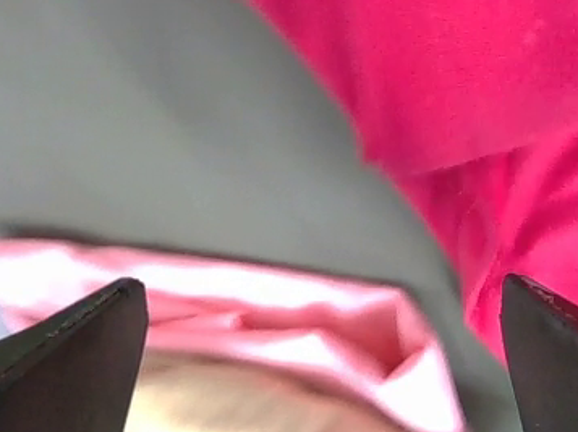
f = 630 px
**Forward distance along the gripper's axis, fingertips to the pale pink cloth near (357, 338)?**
2.2cm

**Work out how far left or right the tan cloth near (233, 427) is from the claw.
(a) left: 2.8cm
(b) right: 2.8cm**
a

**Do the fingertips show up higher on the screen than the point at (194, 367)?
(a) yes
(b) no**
a

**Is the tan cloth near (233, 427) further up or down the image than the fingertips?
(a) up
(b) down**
b

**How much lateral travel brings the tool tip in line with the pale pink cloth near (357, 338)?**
right: 1.2cm

